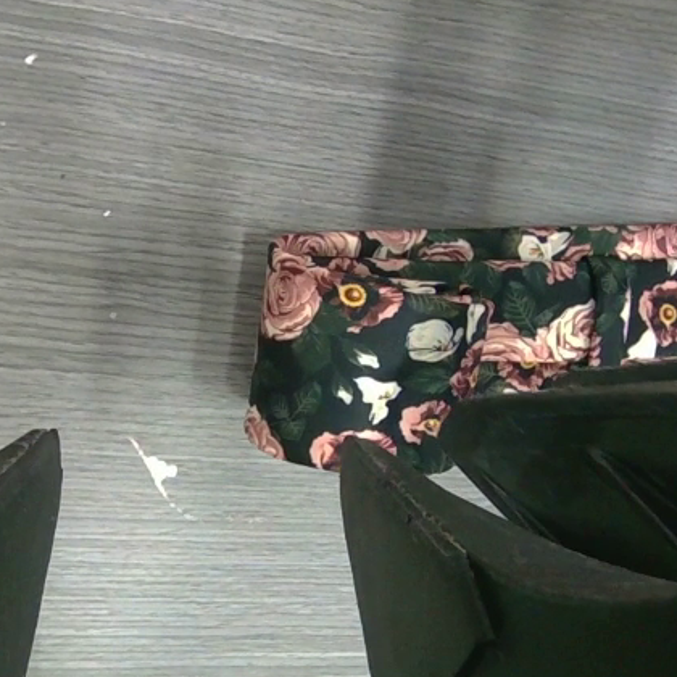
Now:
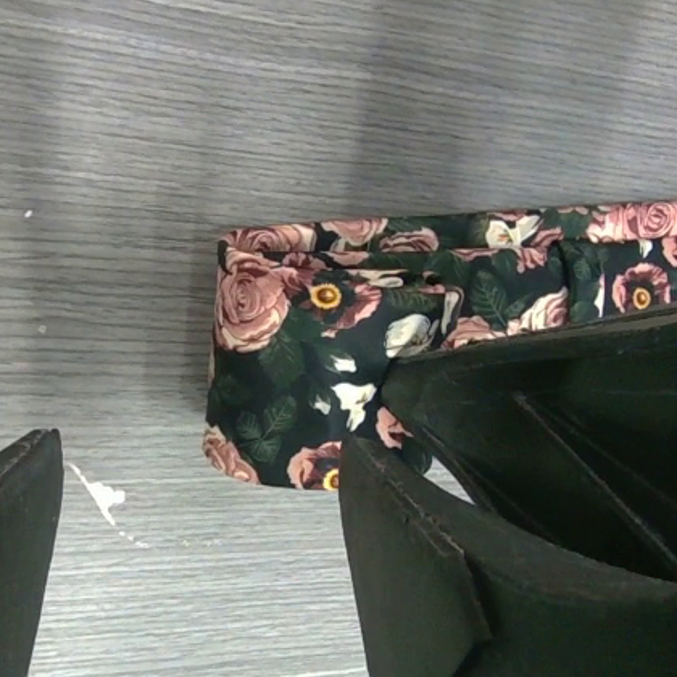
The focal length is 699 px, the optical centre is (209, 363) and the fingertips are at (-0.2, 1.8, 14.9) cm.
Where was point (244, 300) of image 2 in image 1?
[283, 295]
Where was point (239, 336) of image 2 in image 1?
[277, 326]
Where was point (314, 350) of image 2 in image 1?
[340, 343]
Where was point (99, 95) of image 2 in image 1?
[173, 113]
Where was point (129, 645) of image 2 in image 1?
[173, 610]
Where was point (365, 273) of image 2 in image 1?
[406, 282]
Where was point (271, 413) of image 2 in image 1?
[299, 396]
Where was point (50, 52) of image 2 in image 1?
[133, 74]
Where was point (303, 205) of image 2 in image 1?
[349, 215]
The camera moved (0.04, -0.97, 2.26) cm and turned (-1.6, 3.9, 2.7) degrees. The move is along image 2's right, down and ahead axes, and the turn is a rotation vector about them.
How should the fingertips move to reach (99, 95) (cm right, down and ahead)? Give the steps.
Same point in image 1: (173, 113)
Lens distortion: small, but the point shifts too little to triangulate reliably
Depth ≈ 17.2 cm
Right of the camera = (x − centre x) × depth / focal length = (99 − 209) × 17.2 / 699 = -2.7 cm
Down from the camera = (y − centre y) × depth / focal length = (95 − 363) × 17.2 / 699 = -6.6 cm
Offset = (right, down, depth) − fingertips = (-2.7, -6.6, 17.2) − (-0.2, 1.8, 14.9) = (-2.5, -8.4, 2.3) cm
Between the fingers? no
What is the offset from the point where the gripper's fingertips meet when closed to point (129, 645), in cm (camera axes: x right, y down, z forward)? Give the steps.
Same point in image 1: (173, 610)
Lens distortion: small
Without the rotation = (173, 610) rotated by (1.6, -3.9, -2.7) degrees = (137, 592)
Shift in y = 592 − 645 = -53 px
Pixels from centre = 592 − 363 = 229 px
Depth = (focal length × move down − pixels from centre × move ahead) / shift = (699 × (-0.97) − 229 × 2.26) / (-53) = (-678.03 − 517.54) / (-53) = -1195.57 / (-53) = 22.6 cm
Right of the camera = (x − centre x) × depth / focal length = (129 − 209) × 22.6 / 699 = -2.6 cm
Down from the camera = (y − centre y) × depth / focal length = (645 − 363) × 22.6 / 699 = 9.1 cm
Offset = (right, down, depth) − fingertips = (-2.6, 9.1, 22.6) − (-0.2, 1.8, 14.9) = (-2.4, 7.3, 7.7) cm
Between the fingers? no
